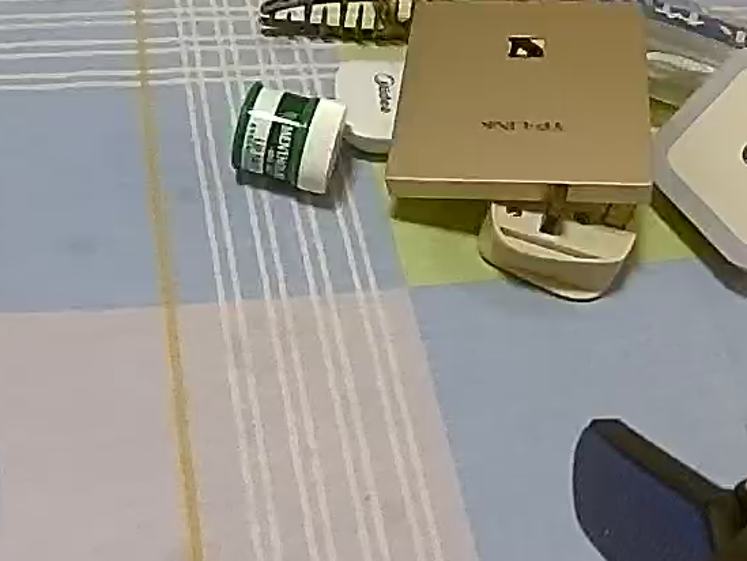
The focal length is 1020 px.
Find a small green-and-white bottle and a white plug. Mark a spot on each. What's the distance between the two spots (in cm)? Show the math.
Small green-and-white bottle: pixel (290, 135), depth ≈ 33.1 cm
White plug: pixel (561, 248), depth ≈ 32.0 cm
Offset in the image plane ≈ 9.4 cm
Depth offset = 33.1 − 32.0 = 1.1 cm
Straight-line distance = √(offset in the image plane² + depth offset²) = √(9.4² + 1.1²) = 9.5 cm
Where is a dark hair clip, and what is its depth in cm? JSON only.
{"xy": [323, 14], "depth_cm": 41.0}
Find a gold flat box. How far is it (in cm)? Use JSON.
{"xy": [520, 115], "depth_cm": 33.5}
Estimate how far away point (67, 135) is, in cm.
35.4
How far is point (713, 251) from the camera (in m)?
0.351
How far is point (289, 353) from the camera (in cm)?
30.6
